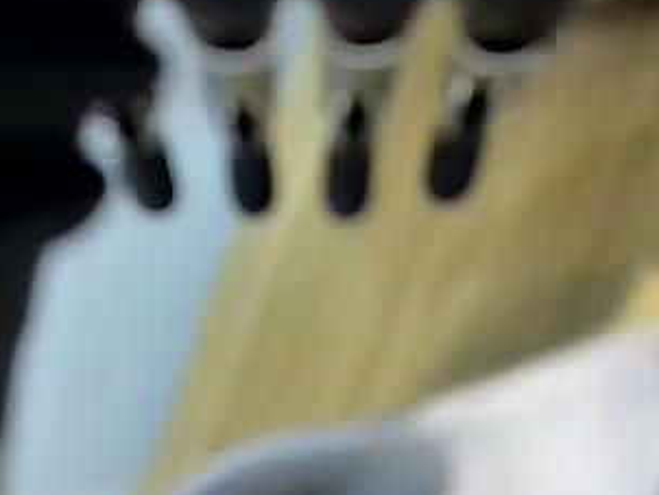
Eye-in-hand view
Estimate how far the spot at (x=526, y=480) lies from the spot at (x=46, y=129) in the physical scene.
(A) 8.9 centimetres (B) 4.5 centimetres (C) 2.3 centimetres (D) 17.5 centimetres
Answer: (A)
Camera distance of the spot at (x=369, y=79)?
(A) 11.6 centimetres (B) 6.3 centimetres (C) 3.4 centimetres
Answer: (A)
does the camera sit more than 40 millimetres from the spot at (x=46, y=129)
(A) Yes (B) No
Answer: (A)
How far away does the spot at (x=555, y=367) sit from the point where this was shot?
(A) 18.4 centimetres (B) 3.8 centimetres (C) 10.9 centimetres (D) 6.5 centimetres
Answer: (C)
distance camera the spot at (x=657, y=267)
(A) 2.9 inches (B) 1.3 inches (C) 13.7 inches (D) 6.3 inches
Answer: (D)
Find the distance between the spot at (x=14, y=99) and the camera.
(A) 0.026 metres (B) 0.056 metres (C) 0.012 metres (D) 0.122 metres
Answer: (B)
